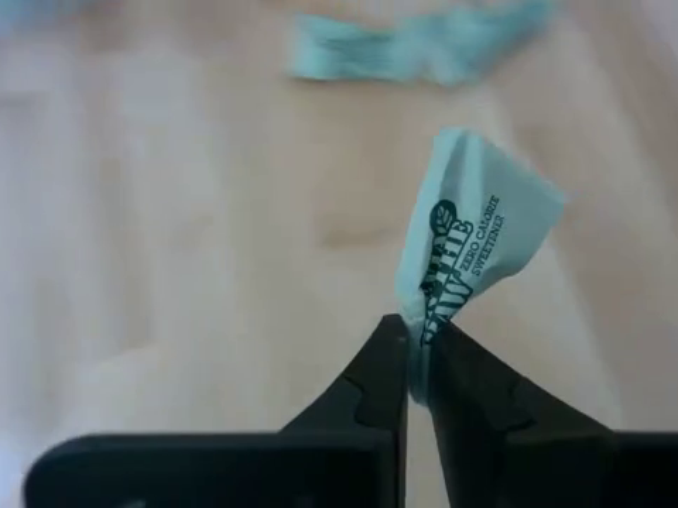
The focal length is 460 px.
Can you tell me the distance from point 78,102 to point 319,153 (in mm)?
137

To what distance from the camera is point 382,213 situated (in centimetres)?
19.1

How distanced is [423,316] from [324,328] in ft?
0.32

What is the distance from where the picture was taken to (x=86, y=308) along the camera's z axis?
0.721 feet

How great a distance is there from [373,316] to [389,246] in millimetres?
29

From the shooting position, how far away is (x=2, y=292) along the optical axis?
0.23 metres

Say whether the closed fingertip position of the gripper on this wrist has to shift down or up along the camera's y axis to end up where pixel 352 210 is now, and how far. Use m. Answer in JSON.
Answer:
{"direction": "up", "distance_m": 0.038}

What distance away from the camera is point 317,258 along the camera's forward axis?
19.4 cm

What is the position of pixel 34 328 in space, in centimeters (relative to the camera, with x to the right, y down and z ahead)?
(-14.3, 3.5, 22.5)

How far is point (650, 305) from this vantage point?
15.6 centimetres

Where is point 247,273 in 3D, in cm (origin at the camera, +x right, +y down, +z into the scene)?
(-3.9, 0.8, 20.2)

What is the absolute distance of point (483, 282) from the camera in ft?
0.31

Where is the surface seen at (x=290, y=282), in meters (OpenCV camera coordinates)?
(-0.020, 0.012, 0.195)

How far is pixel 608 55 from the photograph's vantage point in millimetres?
178

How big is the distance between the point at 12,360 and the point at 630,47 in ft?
1.01

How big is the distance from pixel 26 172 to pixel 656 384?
30.0cm

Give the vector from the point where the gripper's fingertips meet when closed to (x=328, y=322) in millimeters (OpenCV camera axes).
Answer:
(-23, 8, 79)

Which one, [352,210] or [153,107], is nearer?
[352,210]

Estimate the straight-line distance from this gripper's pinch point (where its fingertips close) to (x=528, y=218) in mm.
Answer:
38

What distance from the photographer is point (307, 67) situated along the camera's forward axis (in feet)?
0.69

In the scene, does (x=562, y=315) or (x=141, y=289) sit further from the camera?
(x=141, y=289)

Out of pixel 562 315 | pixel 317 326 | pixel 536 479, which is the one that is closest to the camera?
pixel 536 479

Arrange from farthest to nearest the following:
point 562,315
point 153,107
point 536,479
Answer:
point 153,107 > point 562,315 > point 536,479

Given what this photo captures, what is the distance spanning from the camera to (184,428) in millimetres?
195

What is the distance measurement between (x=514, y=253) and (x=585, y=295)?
0.09 metres

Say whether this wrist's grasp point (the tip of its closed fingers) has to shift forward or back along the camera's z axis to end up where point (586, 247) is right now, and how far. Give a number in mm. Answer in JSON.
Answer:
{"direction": "forward", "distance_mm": 58}

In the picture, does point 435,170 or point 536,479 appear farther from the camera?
point 435,170
